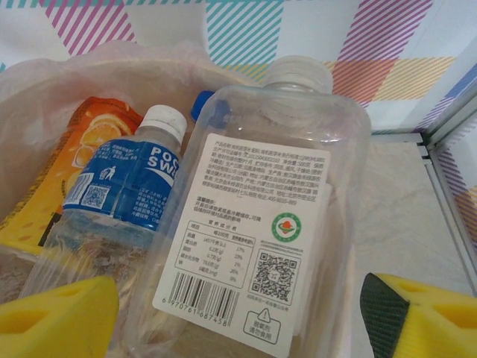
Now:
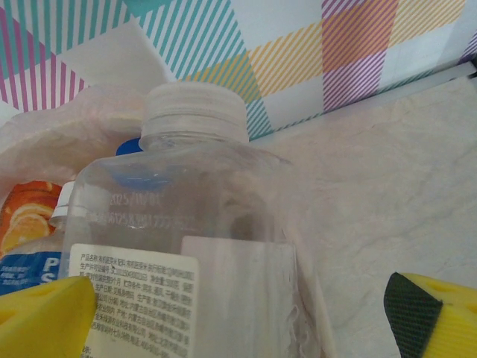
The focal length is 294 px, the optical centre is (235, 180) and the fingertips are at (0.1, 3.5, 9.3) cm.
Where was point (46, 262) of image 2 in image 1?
[153, 149]
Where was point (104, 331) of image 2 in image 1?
[231, 191]
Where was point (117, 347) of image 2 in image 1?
[243, 201]
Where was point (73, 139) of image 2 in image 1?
[161, 75]
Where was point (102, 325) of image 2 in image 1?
[229, 187]
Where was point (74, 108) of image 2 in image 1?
[175, 51]
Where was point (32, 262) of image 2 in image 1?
[141, 147]
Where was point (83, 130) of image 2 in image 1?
[176, 70]
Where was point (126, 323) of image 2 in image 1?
[254, 186]
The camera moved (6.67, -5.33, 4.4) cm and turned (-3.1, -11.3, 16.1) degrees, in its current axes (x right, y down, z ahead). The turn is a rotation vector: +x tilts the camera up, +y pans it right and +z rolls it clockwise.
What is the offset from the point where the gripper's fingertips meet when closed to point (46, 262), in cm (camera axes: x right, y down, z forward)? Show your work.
Same point in image 1: (153, 149)
Lens distortion: small
With the camera's turn undone = (153, 149) rotated by (3.1, 11.3, -16.1) degrees = (205, 150)
Disparity in x = 205 - 46 = 159 px
Pixels from centre = 205 - 235 = -30 px
Depth = (focal length * move right - pixels from centre * move ahead) / disparity = (294 * 6.67 - (-30) * 4.4) / 159 = (1960.98 - (-132)) / 159 = 2092.98 / 159 = 13.2 cm
Right of the camera = (x - centre x) * depth / focal length = (46 - 235) * 13.2 / 294 = -8.5 cm
Down from the camera = (y - centre y) * depth / focal length = (262 - 180) * 13.2 / 294 = 3.7 cm
Offset = (right, down, depth) - fingertips = (-8.5, 3.7, 13.2) - (0.1, 3.5, 9.3) = (-8.6, 0.2, 3.9) cm
Between the fingers? no
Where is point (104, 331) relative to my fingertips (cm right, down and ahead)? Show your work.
Same point in image 1: (231, 191)
Lens distortion: small
With the camera's turn undone = (231, 191) rotated by (3.1, 11.3, -16.1) degrees = (290, 168)
Disparity in x = 290 - 104 = 186 px
Pixels from centre = 290 - 235 = 55 px
Depth = (focal length * move right - pixels from centre * move ahead) / disparity = (294 * 6.67 - 55 * 4.4) / 186 = (1960.98 - 242) / 186 = 1718.98 / 186 = 9.2 cm
Right of the camera = (x - centre x) * depth / focal length = (104 - 235) * 9.2 / 294 = -4.1 cm
Down from the camera = (y - centre y) * depth / focal length = (331 - 180) * 9.2 / 294 = 4.7 cm
Offset = (right, down, depth) - fingertips = (-4.1, 4.7, 9.2) - (0.1, 3.5, 9.3) = (-4.2, 1.2, -0.1) cm
Between the fingers? maybe
